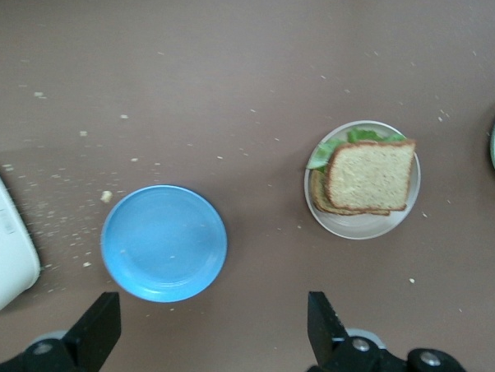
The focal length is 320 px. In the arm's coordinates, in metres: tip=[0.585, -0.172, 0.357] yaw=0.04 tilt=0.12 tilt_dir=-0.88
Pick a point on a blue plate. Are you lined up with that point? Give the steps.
Blue plate: at (164, 238)
Where the gripper would land: (212, 175)
Gap right in the image ≈ -0.083 m
Gap up in the image ≈ -0.102 m
Image right, in the arm's axes = (cos(yaw), sin(yaw)) = (cos(0.04), sin(0.04)) = (0.999, 0.040)
Image up, in the arm's axes = (-sin(yaw), cos(yaw)) = (-0.040, 0.999)
Move = gap right × image right + gap up × image up = -0.083 × (0.999, 0.040) + (-0.102) × (-0.040, 0.999) = (-0.079, -0.105) m
New position = tip + move = (0.585, -0.172) + (-0.079, -0.105) = (0.506, -0.277) m
Distance to move = √((-0.079)² + (-0.105)²) = 0.131 m
Lined up (within 0.02 m)? 0.131 ≥ 0.02, so no
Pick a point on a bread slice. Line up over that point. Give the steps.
Bread slice: at (368, 172)
Where the gripper would land: (212, 175)
Gap right in the image ≈ 0.233 m
Gap up in the image ≈ 0.008 m
Image right, in the arm's axes = (cos(yaw), sin(yaw)) = (cos(0.04), sin(0.04)) = (0.999, 0.040)
Image up, in the arm's axes = (-sin(yaw), cos(yaw)) = (-0.040, 0.999)
Move = gap right × image right + gap up × image up = 0.233 × (0.999, 0.040) + 0.008 × (-0.040, 0.999) = (0.232, 0.017) m
New position = tip + move = (0.585, -0.172) + (0.232, 0.017) = (0.817, -0.155) m
Distance to move = √(0.232² + 0.017²) = 0.233 m
Lined up already (within 0.02 m)? 0.233 ≥ 0.02, so no
